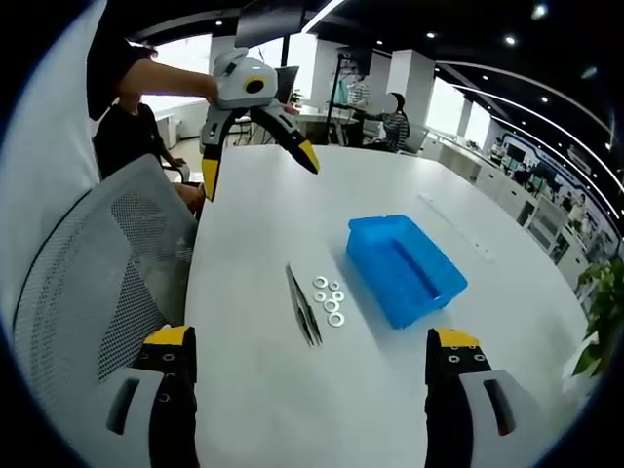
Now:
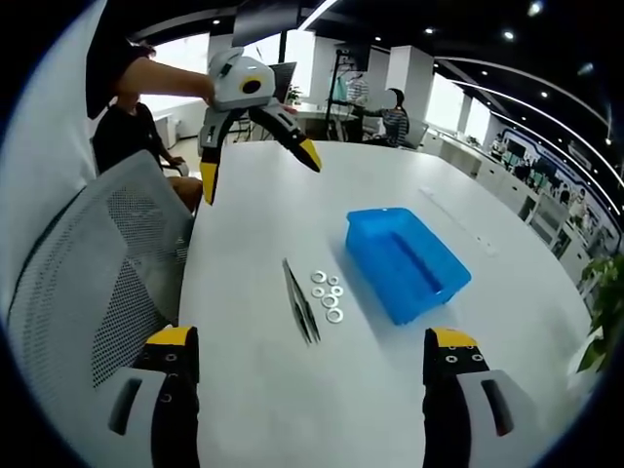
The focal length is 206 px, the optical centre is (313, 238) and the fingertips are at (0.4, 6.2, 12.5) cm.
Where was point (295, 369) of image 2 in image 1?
[298, 370]
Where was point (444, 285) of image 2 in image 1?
[441, 291]
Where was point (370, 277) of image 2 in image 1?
[370, 283]
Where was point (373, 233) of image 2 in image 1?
[374, 240]
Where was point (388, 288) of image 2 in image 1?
[388, 294]
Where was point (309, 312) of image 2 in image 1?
[311, 315]
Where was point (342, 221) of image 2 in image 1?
[344, 228]
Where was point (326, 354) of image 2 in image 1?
[327, 356]
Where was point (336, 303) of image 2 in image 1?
[337, 308]
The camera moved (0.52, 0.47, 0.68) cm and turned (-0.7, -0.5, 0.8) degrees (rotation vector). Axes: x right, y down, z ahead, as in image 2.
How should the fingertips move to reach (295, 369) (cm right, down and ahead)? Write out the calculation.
Match in image 1: (298, 370)
Lens distortion: too large to triangulate
Depth by eye ≈ 16.9 cm
Right of the camera ≈ -1.7 cm
Down from the camera ≈ 12.5 cm
Offset = (right, down, depth) - fingertips = (-1.7, 12.5, 16.9) - (0.4, 6.2, 12.5) = (-2.1, 6.3, 4.4) cm
Is that point where the fingertips would close? no
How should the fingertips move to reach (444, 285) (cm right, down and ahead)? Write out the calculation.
Match in image 1: (441, 291)
Lens distortion: too large to triangulate
Depth by eye ≈ 25.3 cm
Right of the camera ≈ 19.1 cm
Down from the camera ≈ 6.8 cm
Offset = (right, down, depth) - fingertips = (19.1, 6.8, 25.3) - (0.4, 6.2, 12.5) = (18.7, 0.6, 12.8) cm
Is that point where the fingertips would close? no
